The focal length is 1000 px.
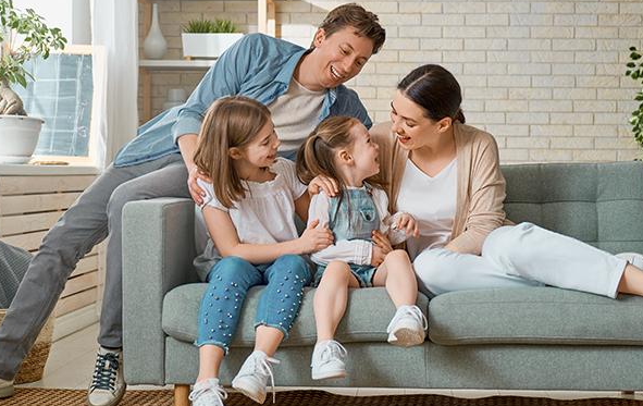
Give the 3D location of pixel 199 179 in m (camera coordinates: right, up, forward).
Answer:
(-0.33, 0.06, 2.72)

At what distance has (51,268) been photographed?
116 inches

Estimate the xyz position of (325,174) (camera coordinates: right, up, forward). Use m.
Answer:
(0.01, 0.08, 2.77)

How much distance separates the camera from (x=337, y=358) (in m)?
2.35

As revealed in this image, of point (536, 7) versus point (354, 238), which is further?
point (536, 7)

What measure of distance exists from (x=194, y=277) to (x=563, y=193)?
115 cm

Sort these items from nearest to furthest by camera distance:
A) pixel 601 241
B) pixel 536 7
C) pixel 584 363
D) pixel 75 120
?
1. pixel 584 363
2. pixel 601 241
3. pixel 75 120
4. pixel 536 7

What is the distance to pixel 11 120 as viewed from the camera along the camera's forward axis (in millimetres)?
4025

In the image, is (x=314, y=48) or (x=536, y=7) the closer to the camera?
(x=314, y=48)

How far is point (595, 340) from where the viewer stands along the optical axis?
7.97ft

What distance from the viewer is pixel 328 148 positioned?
276cm

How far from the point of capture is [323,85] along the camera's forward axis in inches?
120

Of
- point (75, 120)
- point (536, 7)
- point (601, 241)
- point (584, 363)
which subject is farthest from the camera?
point (536, 7)

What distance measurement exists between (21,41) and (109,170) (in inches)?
78.1

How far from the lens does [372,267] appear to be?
2650 mm

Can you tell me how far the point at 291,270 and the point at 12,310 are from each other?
94 centimetres

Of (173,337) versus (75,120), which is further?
(75,120)

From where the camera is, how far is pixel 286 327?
7.95ft

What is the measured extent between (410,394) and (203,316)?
953 millimetres

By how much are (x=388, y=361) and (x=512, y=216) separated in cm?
77

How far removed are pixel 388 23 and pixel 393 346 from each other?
3864 millimetres

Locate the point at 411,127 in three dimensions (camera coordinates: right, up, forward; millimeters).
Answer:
(249, 207, 2760)

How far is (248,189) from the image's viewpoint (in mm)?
2741
